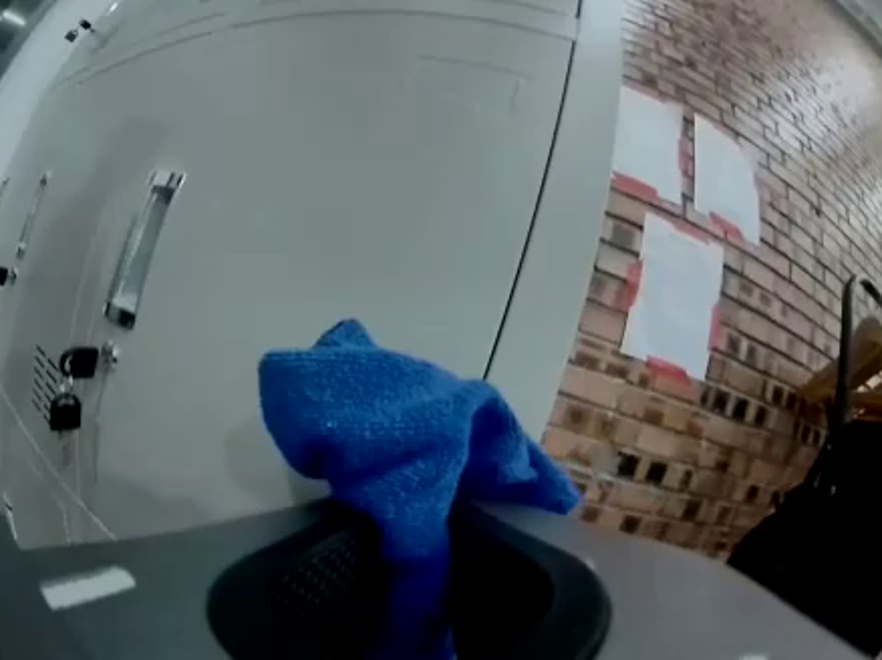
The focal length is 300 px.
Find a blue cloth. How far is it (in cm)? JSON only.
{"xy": [401, 435], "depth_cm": 7.5}
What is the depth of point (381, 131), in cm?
13.4
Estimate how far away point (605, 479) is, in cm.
49.7
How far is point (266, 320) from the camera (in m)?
0.13
